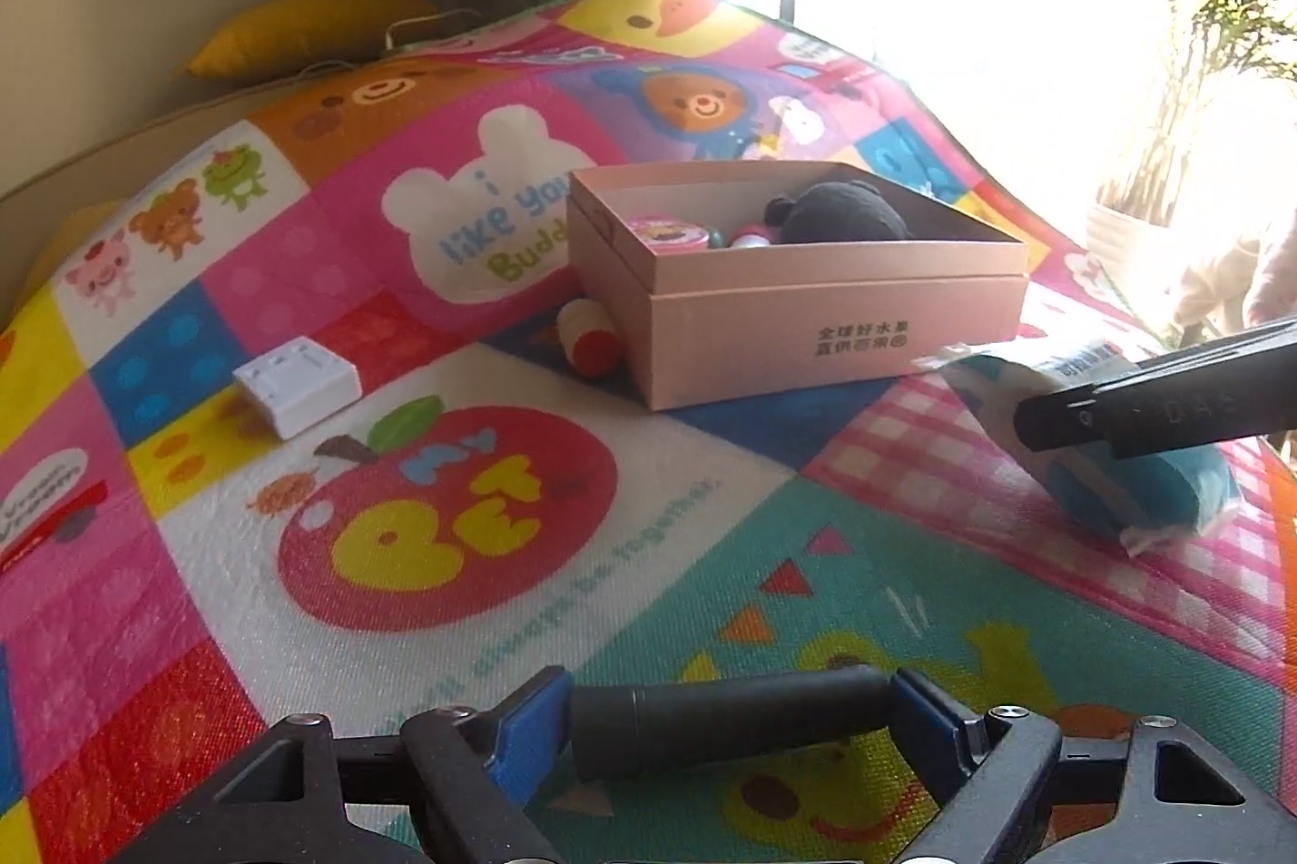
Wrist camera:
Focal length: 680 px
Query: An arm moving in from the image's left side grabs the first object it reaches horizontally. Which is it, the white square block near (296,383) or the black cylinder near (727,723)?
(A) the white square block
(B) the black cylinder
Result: (A) the white square block
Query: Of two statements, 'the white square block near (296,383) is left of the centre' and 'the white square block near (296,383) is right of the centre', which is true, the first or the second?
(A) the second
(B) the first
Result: (B) the first
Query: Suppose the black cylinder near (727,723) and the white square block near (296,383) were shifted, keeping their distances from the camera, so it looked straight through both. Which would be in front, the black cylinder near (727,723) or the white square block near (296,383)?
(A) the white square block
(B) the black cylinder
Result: (B) the black cylinder
